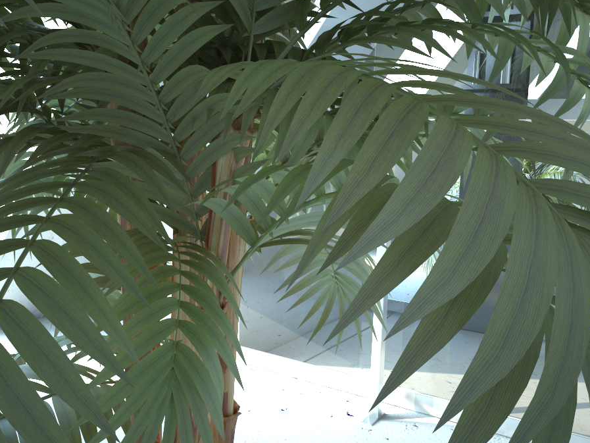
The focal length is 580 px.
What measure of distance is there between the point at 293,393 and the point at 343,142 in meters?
1.73

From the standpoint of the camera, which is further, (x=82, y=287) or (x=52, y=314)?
(x=82, y=287)

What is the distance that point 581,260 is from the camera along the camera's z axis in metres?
0.18

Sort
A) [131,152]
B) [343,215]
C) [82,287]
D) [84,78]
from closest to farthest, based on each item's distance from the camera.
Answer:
[343,215], [82,287], [84,78], [131,152]

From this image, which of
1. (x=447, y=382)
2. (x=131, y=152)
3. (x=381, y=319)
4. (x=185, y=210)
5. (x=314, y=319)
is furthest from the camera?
(x=314, y=319)

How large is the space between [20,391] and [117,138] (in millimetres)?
244

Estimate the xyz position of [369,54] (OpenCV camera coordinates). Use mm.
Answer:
(226, -503, 1745)

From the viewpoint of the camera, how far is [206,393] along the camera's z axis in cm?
40

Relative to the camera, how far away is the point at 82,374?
58cm

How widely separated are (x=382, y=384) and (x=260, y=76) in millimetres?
1535

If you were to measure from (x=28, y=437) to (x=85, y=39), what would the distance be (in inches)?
10.6

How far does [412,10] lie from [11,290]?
220cm

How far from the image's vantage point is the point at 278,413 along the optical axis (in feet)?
5.64

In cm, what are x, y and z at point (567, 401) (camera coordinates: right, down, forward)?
(9, 6, 19)

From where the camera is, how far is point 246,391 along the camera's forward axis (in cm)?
187

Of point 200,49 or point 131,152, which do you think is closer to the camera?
point 131,152

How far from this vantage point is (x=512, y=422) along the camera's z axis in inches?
62.8

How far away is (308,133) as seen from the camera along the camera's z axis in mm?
452

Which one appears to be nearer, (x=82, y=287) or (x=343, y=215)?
(x=343, y=215)

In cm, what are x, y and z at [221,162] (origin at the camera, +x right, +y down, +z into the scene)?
(-6, -5, 50)

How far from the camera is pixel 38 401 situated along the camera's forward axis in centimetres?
29

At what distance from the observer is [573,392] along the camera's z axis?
0.62 feet

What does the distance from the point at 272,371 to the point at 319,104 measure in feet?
6.20
